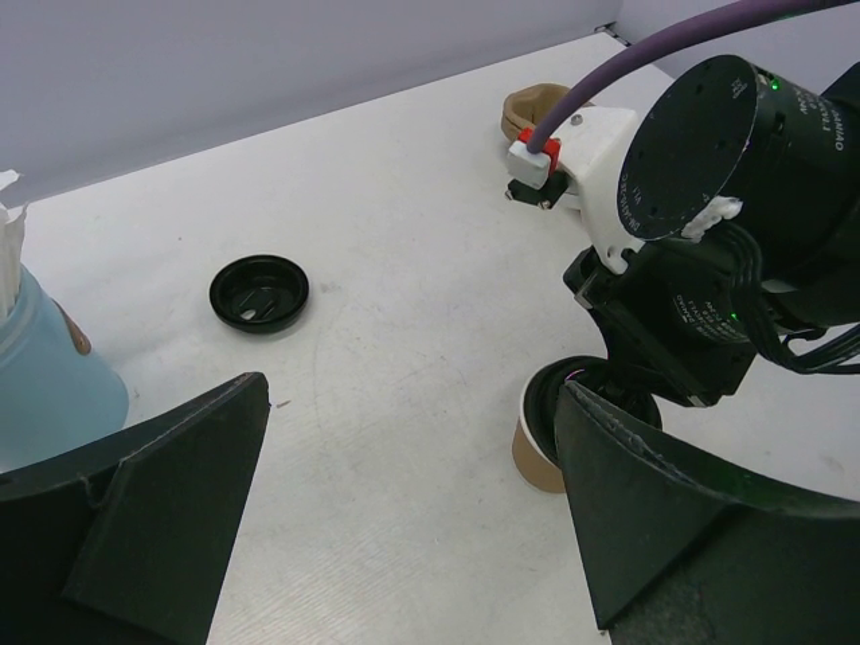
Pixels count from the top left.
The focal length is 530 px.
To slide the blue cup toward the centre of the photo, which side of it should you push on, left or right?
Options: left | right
left
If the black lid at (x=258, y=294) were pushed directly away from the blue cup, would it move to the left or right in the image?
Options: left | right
right
